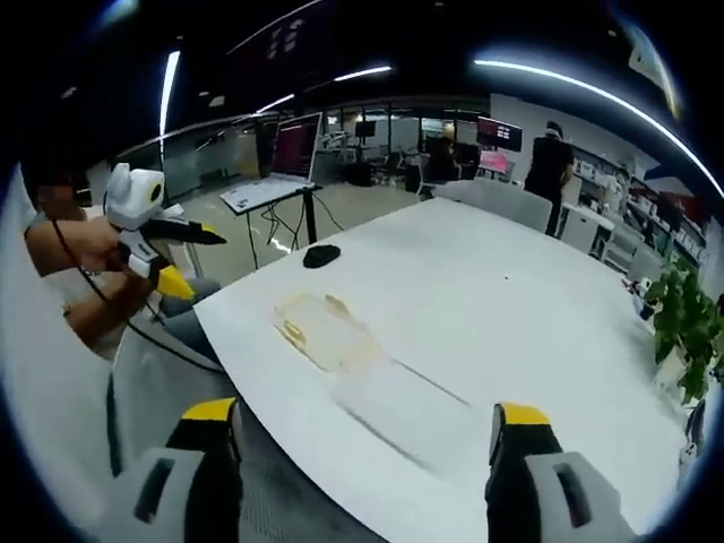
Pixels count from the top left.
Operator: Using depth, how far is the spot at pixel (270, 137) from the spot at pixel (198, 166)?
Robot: 1.77 meters
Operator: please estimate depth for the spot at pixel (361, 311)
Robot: 0.44 meters
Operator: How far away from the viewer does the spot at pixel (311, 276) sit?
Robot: 0.54 meters
